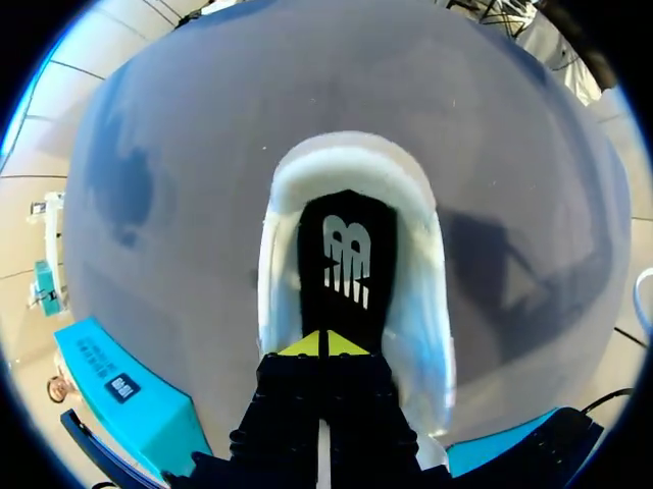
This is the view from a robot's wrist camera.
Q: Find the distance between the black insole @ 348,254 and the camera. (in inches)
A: about 5.1 in
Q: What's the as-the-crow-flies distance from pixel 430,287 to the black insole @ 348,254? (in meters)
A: about 0.056 m
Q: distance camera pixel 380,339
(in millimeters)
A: about 138 mm
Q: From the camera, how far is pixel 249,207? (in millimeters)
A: about 177 mm
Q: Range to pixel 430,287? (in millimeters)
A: about 86 mm
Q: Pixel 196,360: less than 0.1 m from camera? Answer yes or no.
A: no
